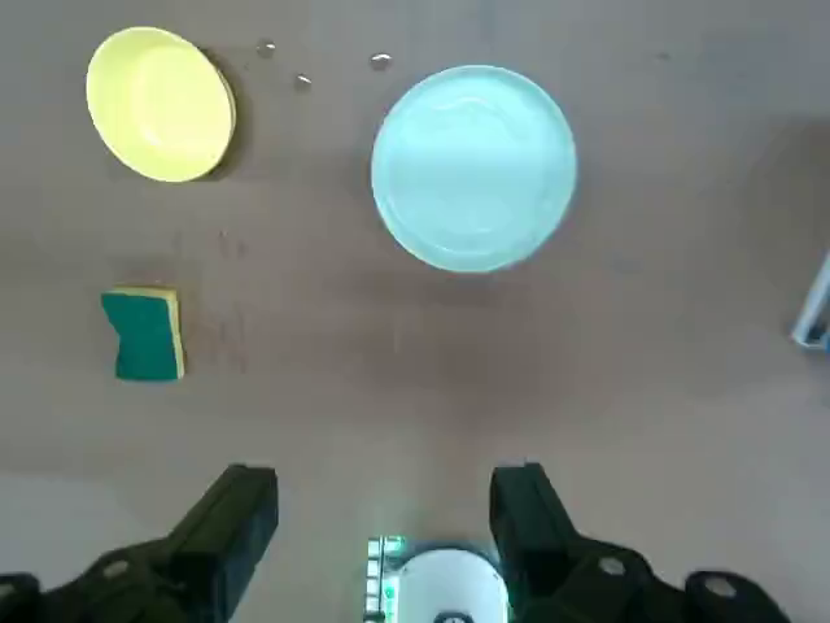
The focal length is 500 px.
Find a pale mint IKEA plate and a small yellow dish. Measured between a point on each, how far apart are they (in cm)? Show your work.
Pale mint IKEA plate: at (474, 156), depth ≈ 46.3 cm
Small yellow dish: at (160, 103), depth ≈ 44.7 cm
Difference across the image ≈ 28.7 cm
Depth difference = 46.3 - 44.7 = 1.6 cm
Distance = √(difference across the image² + depth difference²) = √(28.7² + 1.6²) = 28.7 cm
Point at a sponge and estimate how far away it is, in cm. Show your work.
Pixel: (143, 314)
Edges: (119, 336), (178, 330)
Size in the image = √((178 - 119)² + (336 - 330)²) = 59 px
Physical size ≈ 6.3 cm
Distance = focal length × physical size / size in the image = 500 × 6.3 / 59 = 53.4 cm
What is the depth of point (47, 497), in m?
0.671
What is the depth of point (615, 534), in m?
0.674
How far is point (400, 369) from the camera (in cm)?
56.5
